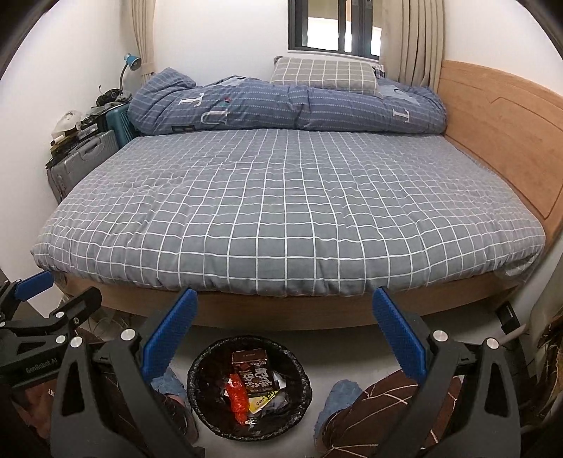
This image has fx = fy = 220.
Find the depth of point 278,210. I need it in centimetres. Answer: 44.0 centimetres.
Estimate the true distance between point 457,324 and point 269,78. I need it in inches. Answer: 69.6 inches.
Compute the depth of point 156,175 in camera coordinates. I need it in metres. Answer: 0.587 metres.
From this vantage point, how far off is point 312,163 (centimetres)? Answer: 63.5 centimetres.
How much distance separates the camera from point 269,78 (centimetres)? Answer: 119.4 centimetres.
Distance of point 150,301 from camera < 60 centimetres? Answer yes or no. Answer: Yes.
